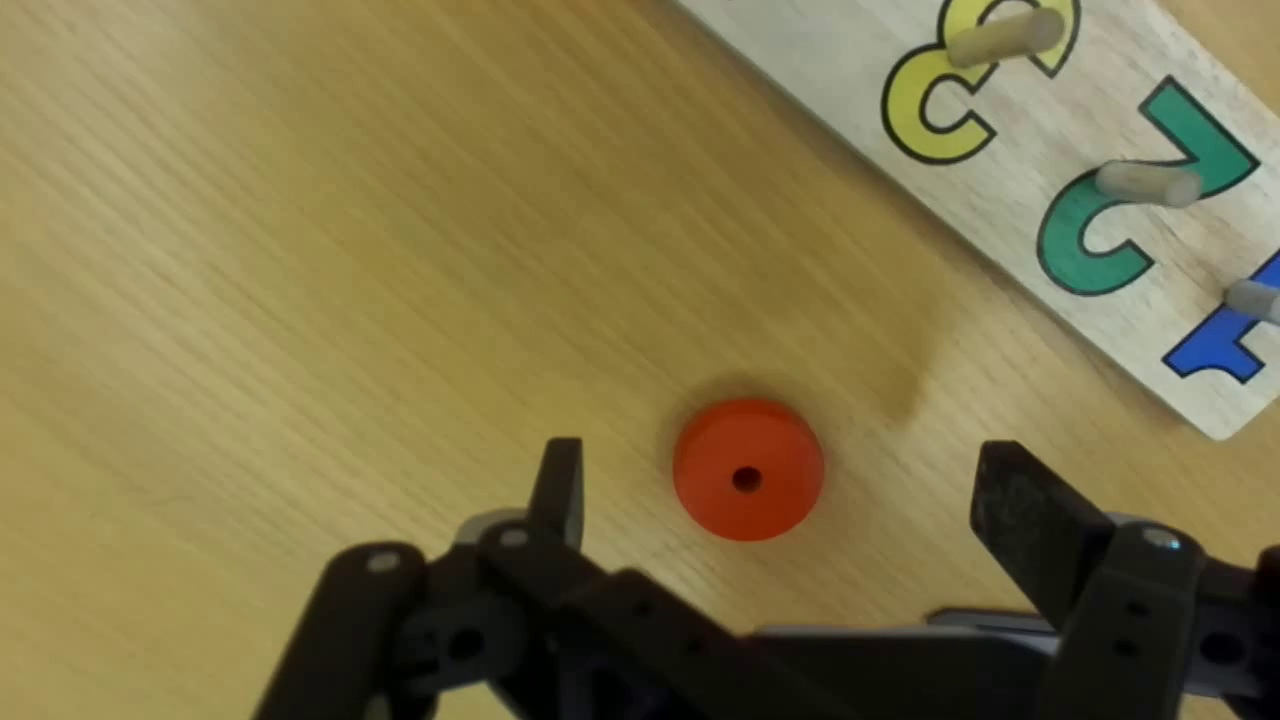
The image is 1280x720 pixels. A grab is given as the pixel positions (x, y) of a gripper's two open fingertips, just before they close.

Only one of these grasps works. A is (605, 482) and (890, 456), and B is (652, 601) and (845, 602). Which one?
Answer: A

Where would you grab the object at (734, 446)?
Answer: [[634, 488], [859, 441]]

